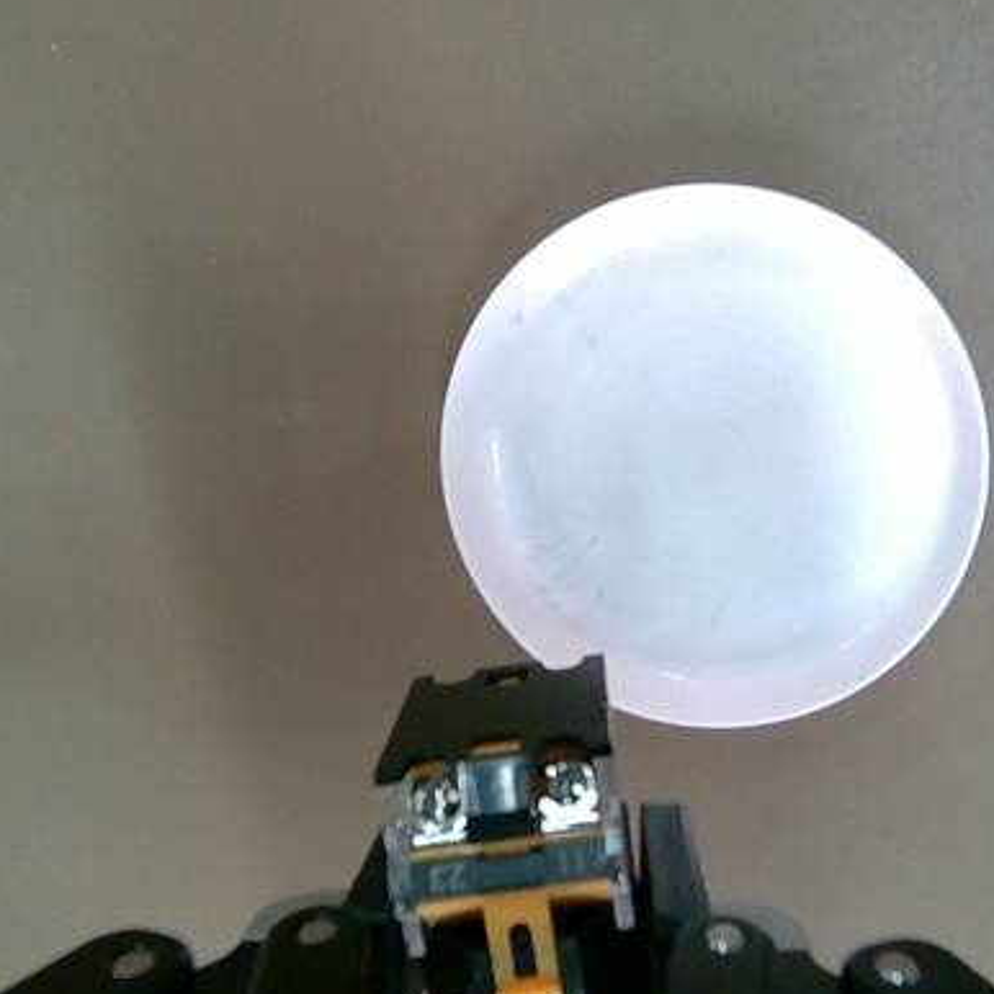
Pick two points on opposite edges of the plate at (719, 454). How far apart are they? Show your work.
Actual size ~ 18.5 cm
Opposite edges: (480, 312), (952, 595)
Size in pixels = sqrt((952 - 480)**2 + (595 - 312)**2) = 550 px
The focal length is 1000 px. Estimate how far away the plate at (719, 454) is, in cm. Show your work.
Distance from the camera = focal length * actual size / size in pixels = 1000 * 18.5 / 550 = 33.6 cm
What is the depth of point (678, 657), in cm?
36.2
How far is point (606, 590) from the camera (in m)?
0.365
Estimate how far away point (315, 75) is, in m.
0.356
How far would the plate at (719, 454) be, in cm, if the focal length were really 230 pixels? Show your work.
Distance from the camera = focal length * actual size / size in pixels = 230 * 18.5 / 550 = 7.7 cm
